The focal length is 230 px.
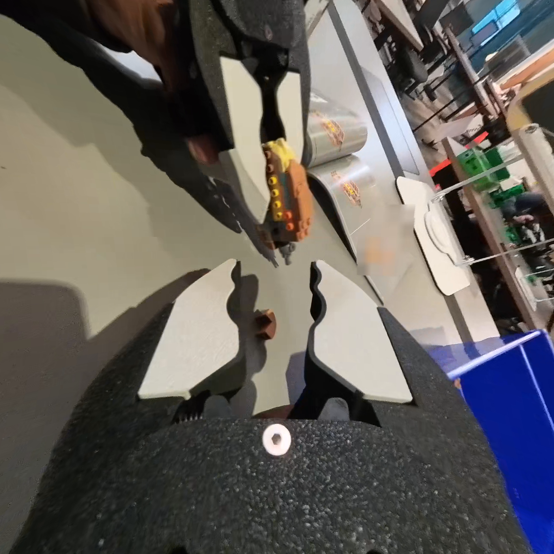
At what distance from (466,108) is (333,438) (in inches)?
282.14

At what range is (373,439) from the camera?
5.1 cm

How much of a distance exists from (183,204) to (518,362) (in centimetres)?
40.6

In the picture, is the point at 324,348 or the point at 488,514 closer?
the point at 488,514

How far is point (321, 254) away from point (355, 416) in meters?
0.196

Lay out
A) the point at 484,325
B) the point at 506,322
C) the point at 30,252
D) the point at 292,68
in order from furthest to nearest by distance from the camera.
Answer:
the point at 506,322
the point at 484,325
the point at 292,68
the point at 30,252

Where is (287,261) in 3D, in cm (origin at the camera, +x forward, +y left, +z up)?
(19.7, -0.9, 1.3)

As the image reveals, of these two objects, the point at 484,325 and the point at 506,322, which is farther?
the point at 506,322

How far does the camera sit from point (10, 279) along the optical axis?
0.116 metres

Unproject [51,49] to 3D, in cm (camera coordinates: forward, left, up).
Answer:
(15.8, 15.3, 15.5)

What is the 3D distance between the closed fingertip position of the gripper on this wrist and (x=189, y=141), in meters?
0.093

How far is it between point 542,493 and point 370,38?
0.928m

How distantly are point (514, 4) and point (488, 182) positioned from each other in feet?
18.359

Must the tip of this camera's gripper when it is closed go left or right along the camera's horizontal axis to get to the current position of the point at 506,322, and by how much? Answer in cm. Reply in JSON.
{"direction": "right", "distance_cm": 159.0}

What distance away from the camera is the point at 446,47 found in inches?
126.43

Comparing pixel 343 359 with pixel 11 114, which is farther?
pixel 11 114

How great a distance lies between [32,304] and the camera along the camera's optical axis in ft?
0.384

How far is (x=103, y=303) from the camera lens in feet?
0.437

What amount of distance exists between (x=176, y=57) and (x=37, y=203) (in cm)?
11.0

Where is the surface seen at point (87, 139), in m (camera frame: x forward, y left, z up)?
(0.154, 0.126, 0.091)

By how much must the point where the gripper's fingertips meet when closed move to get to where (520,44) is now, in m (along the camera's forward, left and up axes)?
(2.323, -2.582, 2.460)

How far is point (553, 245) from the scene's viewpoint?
48.24 inches

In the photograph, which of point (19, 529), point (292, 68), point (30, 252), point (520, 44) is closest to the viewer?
point (19, 529)

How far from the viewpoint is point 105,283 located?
13.7 cm

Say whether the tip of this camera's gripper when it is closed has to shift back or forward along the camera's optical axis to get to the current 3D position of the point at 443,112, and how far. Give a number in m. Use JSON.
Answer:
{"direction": "forward", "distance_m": 4.798}

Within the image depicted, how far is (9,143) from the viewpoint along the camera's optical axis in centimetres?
13.1

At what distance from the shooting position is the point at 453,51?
3124 millimetres
